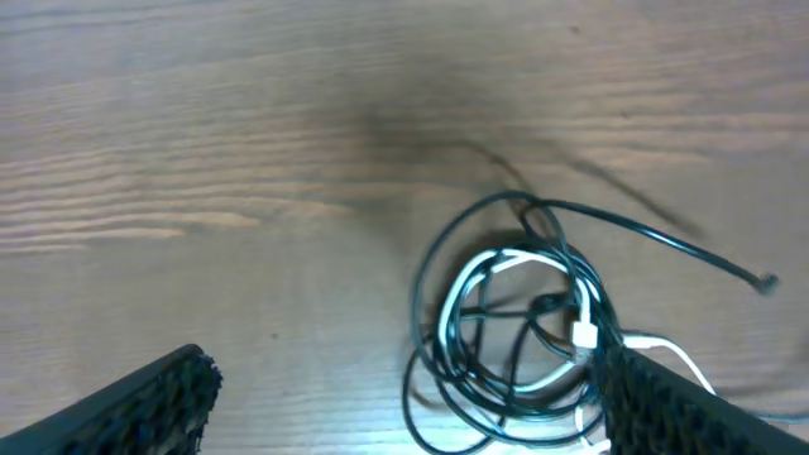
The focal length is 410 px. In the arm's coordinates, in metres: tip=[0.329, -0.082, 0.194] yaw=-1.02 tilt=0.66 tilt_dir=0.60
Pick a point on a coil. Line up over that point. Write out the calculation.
Coil: at (518, 317)
Spot straight below the gripper: (416, 333)
Error right in the picture ≈ 0.072 m
Error up in the picture ≈ 0.011 m
Picture right, in the arm's axes = (cos(yaw), sin(yaw)) = (cos(-1.02), sin(-1.02)) = (0.523, -0.852)
Picture up, in the arm's axes = (-sin(yaw), cos(yaw)) = (0.852, 0.523)
Move = error right * picture right + error up * picture up = 0.072 * (0.523, -0.852) + 0.011 * (0.852, 0.523) = (0.047, -0.056) m
Goal = tip + move = (0.329, -0.082) + (0.047, -0.056) = (0.376, -0.138) m
Length of the move = sqrt(0.047^2 + (-0.056)^2) = 0.073 m
Already lined up (within 0.02 m)? 0.073 >= 0.02, so no
